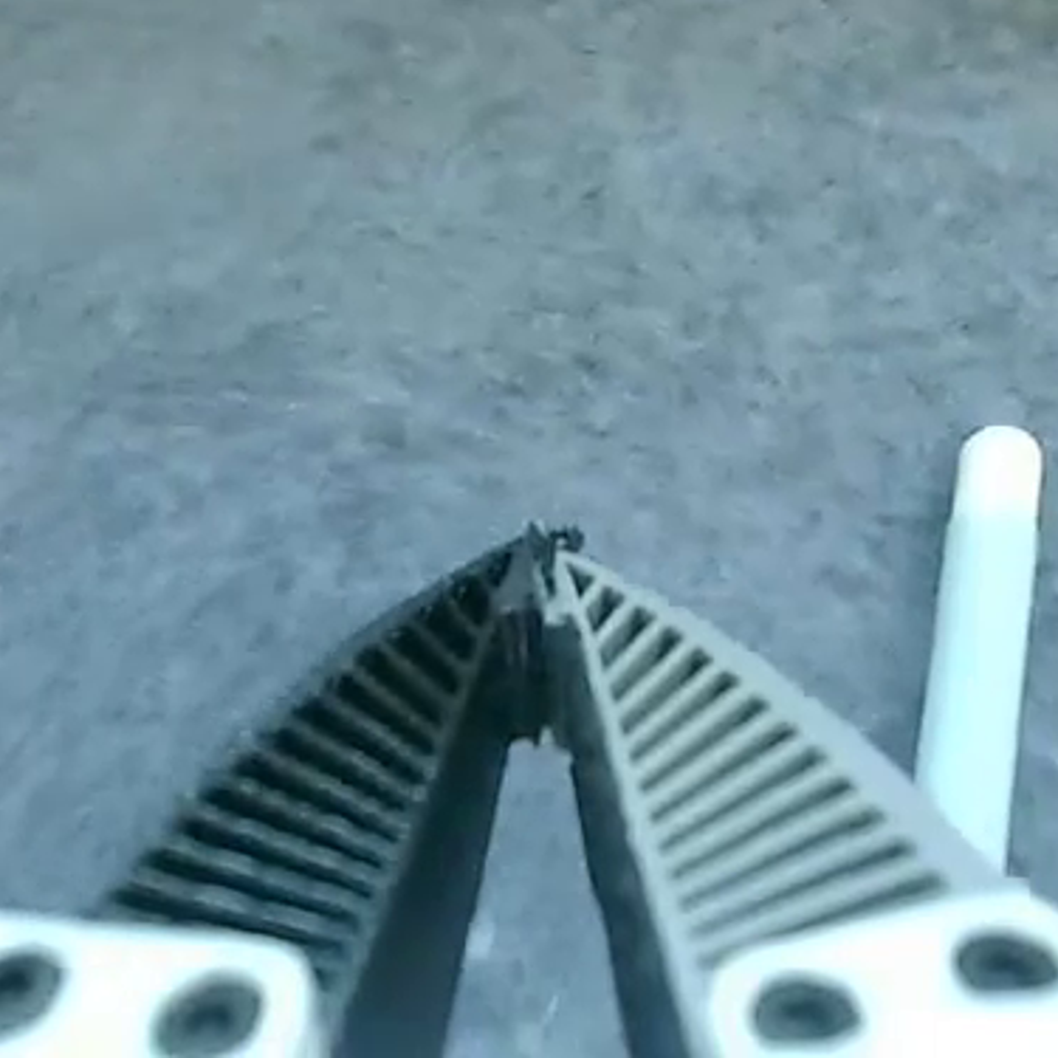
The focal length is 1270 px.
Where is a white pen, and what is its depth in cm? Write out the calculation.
Pixel: (980, 607)
Edge pixels: (934, 639), (1024, 649)
Apparent size = sqrt((1024 - 934)**2 + (649 - 639)**2) = 91 px
True size ~ 1.2 cm
Depth = focal length * true size / apparent size = 1270 * 1.2 / 91 = 16.7 cm
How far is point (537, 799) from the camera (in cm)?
18.5
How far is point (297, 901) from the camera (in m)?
0.084
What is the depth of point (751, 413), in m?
0.205
